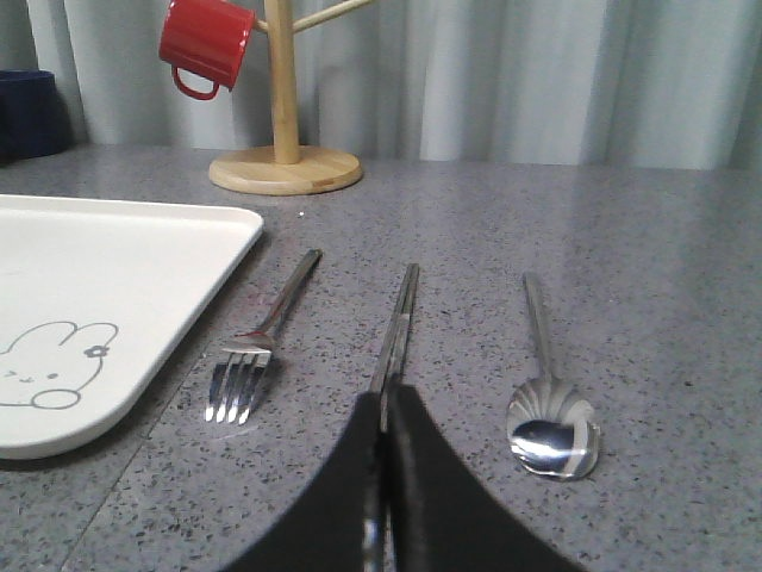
Query: The fork located at [236, 378] is fixed in place; which horizontal direction should the plate located at [107, 280] be shifted to reach it?
1) right 2) left
Result: 1) right
Query: If the robot picked up the plate located at [107, 280], which way would it have to carry it in the image to reach the fork located at [236, 378], down or up?
1) down 2) up
Result: 1) down
